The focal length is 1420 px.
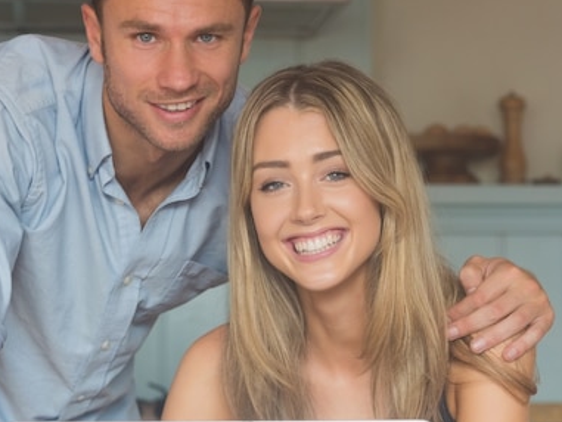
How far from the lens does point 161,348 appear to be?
3298 mm

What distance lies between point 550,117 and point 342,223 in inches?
77.3

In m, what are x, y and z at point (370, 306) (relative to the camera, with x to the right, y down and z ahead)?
(0.12, 0.13, 1.91)

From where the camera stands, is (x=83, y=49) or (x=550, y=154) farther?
(x=550, y=154)

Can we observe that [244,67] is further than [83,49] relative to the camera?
Yes

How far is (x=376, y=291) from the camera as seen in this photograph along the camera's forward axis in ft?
6.17

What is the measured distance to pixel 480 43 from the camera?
3659mm

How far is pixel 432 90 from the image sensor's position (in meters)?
3.63

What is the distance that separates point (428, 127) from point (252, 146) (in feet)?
5.69

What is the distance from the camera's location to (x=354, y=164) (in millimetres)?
1789

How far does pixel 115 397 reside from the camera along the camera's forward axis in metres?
2.17

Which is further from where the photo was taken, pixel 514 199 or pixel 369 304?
pixel 514 199

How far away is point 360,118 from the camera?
71.3 inches

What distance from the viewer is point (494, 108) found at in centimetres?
363

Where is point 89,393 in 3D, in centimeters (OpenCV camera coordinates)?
(-28, 26, 207)

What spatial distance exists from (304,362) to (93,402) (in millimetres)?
343

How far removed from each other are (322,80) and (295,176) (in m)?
0.14

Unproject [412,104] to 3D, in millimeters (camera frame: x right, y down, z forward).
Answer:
(334, -272, 3614)

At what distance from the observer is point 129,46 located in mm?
1780

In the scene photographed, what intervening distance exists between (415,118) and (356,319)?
1744mm

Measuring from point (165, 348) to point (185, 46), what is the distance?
1.63 metres
